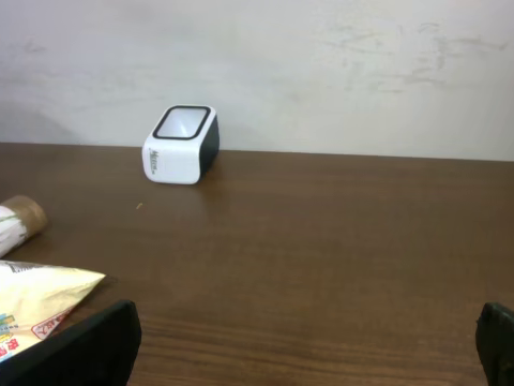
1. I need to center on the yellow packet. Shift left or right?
left
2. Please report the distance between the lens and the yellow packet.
26.0 cm
